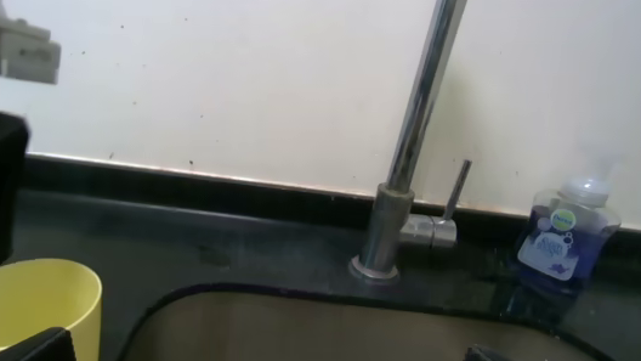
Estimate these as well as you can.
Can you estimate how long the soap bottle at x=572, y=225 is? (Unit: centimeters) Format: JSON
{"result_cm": 13.1}

